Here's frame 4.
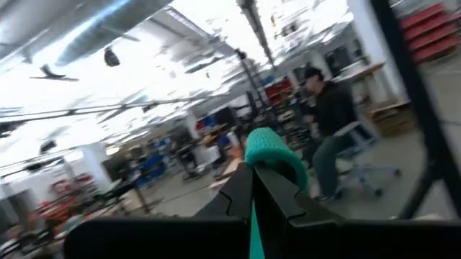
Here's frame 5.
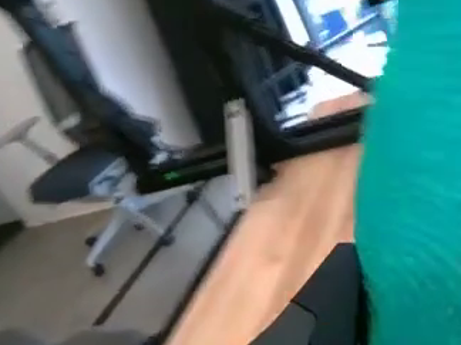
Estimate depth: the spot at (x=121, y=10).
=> 2.94 m
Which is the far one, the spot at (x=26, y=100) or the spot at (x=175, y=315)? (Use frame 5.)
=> the spot at (x=26, y=100)
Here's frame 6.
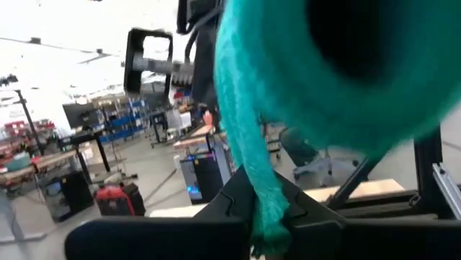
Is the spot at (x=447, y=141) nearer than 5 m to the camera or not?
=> yep
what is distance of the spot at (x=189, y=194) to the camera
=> 2.56 m
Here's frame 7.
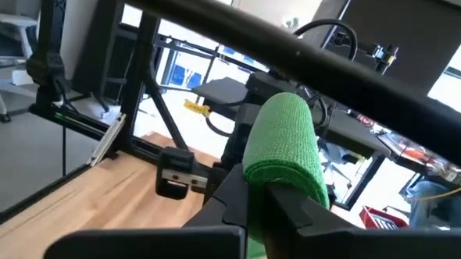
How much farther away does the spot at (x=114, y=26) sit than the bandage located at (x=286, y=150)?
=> 2.32 m
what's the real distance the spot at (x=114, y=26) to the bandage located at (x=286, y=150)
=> 2.76 m
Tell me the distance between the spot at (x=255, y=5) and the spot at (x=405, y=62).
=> 1.90 m
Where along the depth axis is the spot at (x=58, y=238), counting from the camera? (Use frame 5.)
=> 3.30 m
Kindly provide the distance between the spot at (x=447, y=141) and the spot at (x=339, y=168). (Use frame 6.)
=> 1.31 m
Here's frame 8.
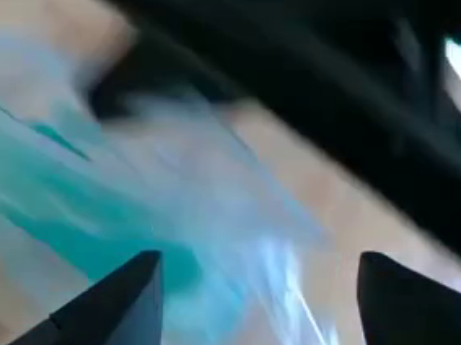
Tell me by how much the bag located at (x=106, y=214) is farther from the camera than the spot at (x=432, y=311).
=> 0.14 m
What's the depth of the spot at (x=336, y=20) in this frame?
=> 0.12 m
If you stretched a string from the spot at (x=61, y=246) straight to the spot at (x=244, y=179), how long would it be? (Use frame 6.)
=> 3.03 m
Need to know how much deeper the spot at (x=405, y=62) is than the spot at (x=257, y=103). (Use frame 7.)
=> 2.66 m
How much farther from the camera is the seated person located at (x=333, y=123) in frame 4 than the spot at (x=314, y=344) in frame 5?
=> 2.07 m
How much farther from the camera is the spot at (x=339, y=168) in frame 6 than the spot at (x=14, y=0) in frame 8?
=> 2.03 m
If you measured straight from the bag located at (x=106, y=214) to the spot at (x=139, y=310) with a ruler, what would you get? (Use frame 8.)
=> 0.14 m
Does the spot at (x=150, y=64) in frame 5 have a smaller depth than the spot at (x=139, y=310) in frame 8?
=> nope
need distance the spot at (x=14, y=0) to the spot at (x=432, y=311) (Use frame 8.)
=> 0.27 m
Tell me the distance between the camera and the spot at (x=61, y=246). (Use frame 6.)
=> 2.31 m
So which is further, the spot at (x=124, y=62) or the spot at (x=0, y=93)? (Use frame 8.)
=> the spot at (x=0, y=93)
